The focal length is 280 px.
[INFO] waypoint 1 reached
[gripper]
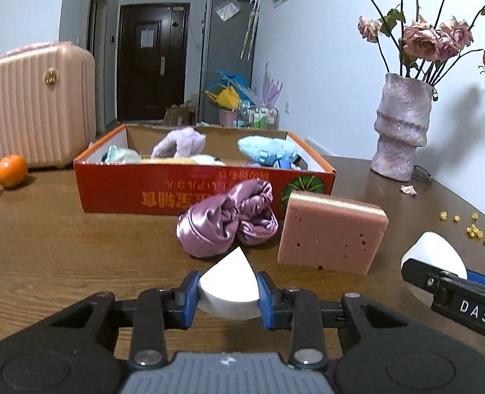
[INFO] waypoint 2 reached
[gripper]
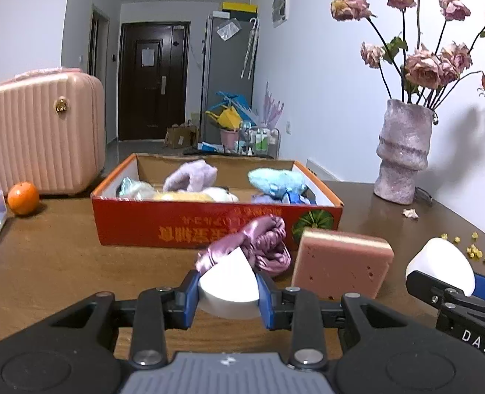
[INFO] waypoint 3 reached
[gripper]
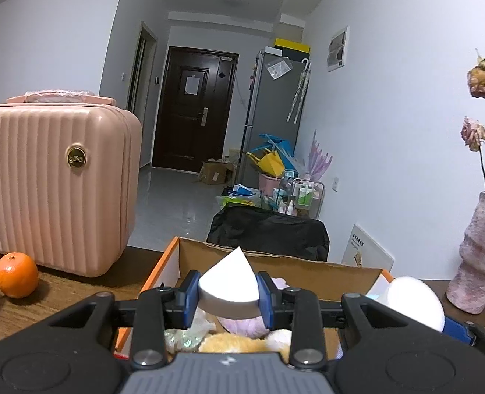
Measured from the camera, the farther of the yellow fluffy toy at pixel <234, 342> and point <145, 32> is point <145, 32>.
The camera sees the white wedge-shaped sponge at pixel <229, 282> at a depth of 0.138 metres.
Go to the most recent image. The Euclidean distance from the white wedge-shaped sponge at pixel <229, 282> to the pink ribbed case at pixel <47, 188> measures 0.285 metres.
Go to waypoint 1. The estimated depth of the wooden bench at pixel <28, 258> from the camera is 0.225 metres.
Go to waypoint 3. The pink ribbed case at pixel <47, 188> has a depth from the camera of 0.283 metres.
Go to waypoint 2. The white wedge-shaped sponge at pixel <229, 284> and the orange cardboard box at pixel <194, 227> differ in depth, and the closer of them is the white wedge-shaped sponge.
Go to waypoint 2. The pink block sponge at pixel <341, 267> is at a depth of 0.264 metres.
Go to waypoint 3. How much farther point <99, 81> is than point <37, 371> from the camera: 2.112 metres.
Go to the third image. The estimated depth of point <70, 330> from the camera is 0.060 metres.
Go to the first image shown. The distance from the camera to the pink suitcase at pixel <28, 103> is 0.366 metres.
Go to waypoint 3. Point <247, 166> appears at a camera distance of 2.946 metres.
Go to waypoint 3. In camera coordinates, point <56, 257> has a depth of 0.309 metres.
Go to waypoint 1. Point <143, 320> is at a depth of 0.074 metres.
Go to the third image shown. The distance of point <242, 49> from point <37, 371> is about 4.827 metres.
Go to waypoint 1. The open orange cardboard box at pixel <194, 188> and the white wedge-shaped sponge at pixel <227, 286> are 0.202 metres apart.
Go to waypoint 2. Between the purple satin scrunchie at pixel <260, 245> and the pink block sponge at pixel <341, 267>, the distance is 0.092 metres.
